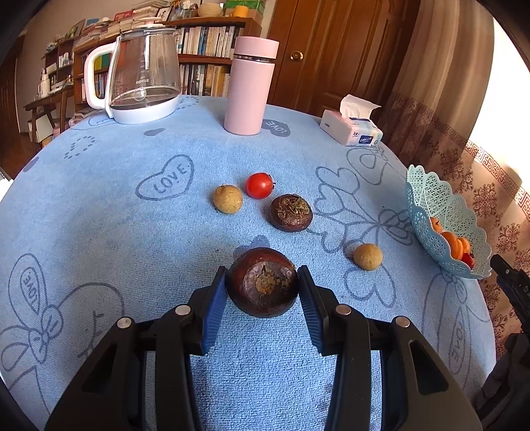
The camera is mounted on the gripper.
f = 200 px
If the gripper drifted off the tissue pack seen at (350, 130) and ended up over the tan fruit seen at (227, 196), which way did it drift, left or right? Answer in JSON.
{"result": "left"}

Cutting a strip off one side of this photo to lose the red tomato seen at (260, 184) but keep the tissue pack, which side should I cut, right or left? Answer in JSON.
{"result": "left"}

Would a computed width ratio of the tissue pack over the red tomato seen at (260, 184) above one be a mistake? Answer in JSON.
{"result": "no"}

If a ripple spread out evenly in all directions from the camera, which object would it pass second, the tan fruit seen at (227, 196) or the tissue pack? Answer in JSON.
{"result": "the tissue pack"}

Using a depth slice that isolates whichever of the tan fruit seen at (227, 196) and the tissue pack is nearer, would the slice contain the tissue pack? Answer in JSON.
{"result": "no"}

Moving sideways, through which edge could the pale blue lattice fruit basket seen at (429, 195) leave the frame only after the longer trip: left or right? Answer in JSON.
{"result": "left"}

